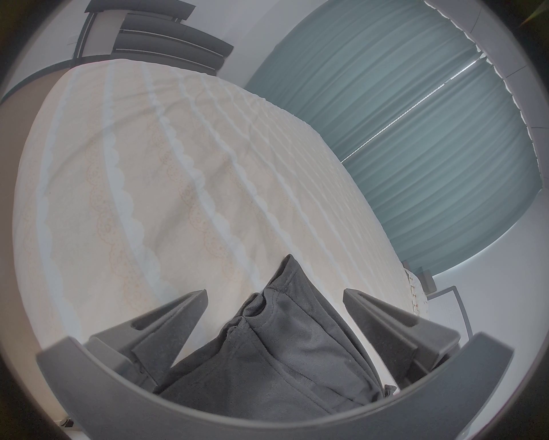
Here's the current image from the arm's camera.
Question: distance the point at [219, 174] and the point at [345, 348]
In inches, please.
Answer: 11.0 in

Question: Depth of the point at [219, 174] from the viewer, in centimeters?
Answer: 17.5 cm

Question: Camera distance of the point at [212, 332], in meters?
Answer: 0.093 m

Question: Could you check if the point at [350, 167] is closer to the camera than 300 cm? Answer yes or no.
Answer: Yes

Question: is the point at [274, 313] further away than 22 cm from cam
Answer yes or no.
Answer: No

